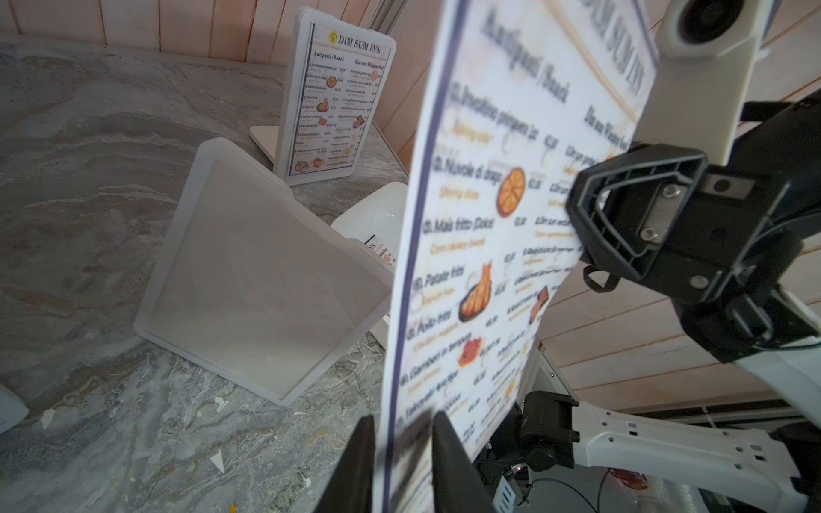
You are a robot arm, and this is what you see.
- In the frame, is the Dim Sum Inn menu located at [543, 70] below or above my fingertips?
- above
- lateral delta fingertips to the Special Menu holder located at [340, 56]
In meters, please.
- 0.079 m to the left
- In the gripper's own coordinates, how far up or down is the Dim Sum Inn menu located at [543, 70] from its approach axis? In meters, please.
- 0.096 m up
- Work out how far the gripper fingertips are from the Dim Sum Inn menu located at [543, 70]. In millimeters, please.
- 105 mm
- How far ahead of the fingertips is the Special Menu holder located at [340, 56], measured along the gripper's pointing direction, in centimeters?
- 37.4 cm
